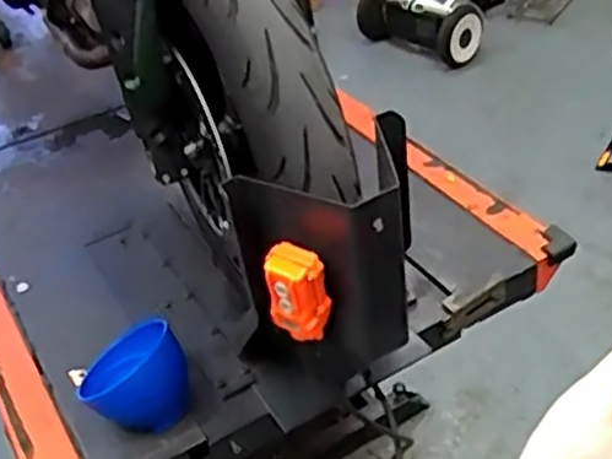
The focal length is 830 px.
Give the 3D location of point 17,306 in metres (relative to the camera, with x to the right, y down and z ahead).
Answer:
(-0.486, 0.129, 1.426)

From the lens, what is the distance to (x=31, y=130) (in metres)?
1.906

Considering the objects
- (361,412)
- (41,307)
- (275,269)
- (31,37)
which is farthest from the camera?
(31,37)

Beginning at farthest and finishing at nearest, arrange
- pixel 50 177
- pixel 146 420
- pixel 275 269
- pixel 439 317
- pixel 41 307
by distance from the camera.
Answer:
pixel 50 177, pixel 41 307, pixel 439 317, pixel 146 420, pixel 275 269

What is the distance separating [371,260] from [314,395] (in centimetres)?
28.1

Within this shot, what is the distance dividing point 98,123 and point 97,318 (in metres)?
0.662

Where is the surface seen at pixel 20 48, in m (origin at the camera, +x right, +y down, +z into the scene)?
(-0.804, -0.509, 2.378)

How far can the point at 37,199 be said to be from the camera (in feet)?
5.583

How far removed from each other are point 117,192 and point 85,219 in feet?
0.268

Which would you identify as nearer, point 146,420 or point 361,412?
point 146,420

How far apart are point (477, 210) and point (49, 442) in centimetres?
80.3

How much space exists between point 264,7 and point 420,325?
564 mm

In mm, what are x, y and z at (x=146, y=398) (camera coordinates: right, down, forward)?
(-215, 227, 1132)

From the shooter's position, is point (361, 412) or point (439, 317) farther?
point (361, 412)

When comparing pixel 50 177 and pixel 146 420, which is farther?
pixel 50 177

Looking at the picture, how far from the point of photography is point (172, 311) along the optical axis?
1.337m

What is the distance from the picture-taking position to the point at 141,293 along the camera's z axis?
141.2 cm

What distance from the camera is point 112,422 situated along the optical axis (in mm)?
1138

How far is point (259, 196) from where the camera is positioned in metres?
0.933

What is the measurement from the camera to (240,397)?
1.174m

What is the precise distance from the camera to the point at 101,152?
1.822m

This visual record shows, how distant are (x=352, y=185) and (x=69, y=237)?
0.773 m

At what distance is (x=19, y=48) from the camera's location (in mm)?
2363
